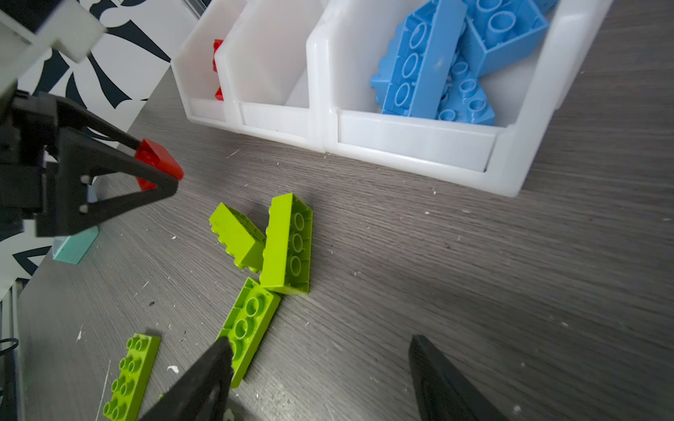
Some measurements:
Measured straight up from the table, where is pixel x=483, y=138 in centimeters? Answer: Its height is 4 centimeters.
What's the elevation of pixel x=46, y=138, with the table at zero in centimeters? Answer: Its height is 13 centimeters.
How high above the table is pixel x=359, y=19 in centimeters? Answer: It's 7 centimeters up.
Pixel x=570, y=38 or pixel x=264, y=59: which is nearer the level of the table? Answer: Pixel x=264, y=59 is lower.
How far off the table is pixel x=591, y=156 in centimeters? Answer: It's 0 centimeters up.
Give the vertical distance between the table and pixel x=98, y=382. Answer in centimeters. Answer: Its height is 0 centimeters.
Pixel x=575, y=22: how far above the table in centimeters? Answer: It's 7 centimeters up.
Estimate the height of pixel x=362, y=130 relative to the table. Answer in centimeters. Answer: Its height is 4 centimeters.
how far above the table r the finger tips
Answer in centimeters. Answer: The tips are 6 centimeters up.
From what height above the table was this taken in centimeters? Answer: It's 15 centimeters up.
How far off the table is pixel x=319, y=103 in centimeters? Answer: Its height is 5 centimeters.
